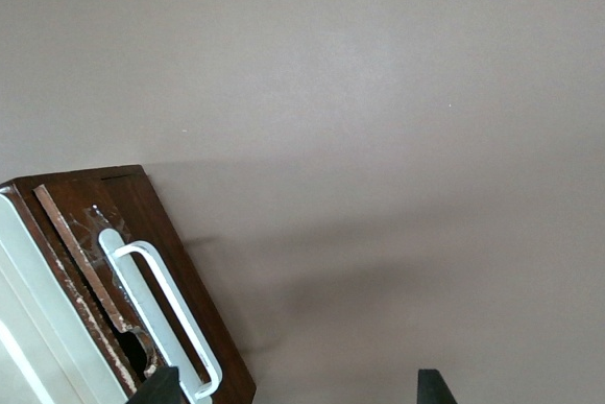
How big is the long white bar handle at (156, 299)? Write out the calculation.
Real size: about 17.3 cm
Edge pixels: (126, 244), (210, 395)
Size in the image = sqrt((210 - 126)^2 + (395 - 244)^2) = 173 px
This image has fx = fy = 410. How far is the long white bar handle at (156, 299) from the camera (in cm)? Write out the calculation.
Depth = focal length * real size / size in the image = 410 * 17.3 / 173 = 41.0 cm
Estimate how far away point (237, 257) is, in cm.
56.4
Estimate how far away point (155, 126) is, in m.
0.522
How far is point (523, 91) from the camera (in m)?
0.501
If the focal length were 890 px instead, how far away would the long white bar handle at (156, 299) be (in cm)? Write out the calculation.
Depth = focal length * real size / size in the image = 890 * 17.3 / 173 = 89.0 cm
